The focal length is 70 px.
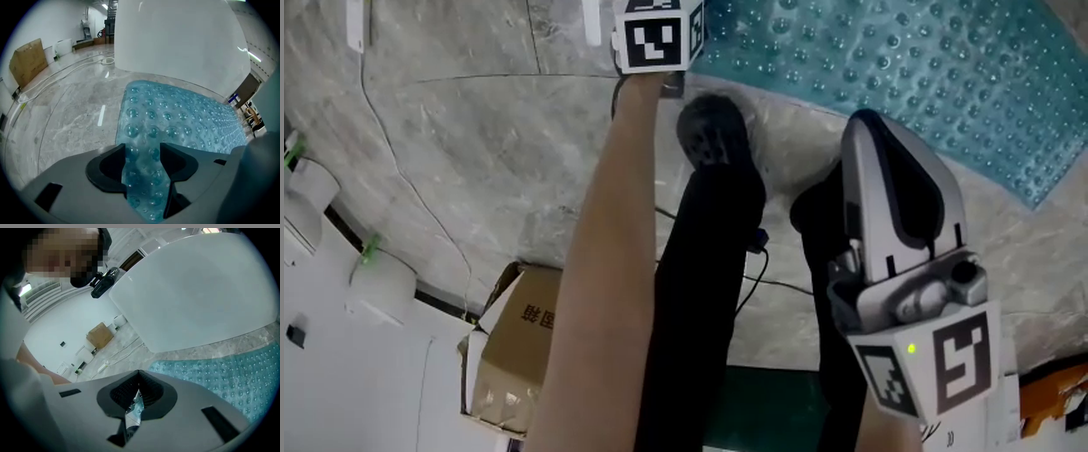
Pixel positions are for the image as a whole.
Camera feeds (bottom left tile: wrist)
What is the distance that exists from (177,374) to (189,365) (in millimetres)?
85

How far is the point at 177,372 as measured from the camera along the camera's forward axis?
0.322m

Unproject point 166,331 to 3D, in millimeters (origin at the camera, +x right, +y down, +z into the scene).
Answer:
(156, -39, 382)

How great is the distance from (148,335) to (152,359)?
20.0 centimetres

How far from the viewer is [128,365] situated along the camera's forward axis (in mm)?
616

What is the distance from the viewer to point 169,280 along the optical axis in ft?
0.678

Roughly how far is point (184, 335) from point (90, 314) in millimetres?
3266

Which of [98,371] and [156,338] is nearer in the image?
[156,338]

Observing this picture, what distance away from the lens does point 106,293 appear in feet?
10.069

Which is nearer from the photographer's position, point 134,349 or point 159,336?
point 159,336

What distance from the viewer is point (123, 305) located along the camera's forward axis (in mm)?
369

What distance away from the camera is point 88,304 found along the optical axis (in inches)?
89.59

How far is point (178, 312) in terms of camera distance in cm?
28.2

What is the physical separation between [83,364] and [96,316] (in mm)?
2007

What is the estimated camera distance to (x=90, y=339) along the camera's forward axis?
1.964m

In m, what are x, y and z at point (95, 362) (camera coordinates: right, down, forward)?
(-1.011, 0.544, 1.259)

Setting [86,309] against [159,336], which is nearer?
[159,336]

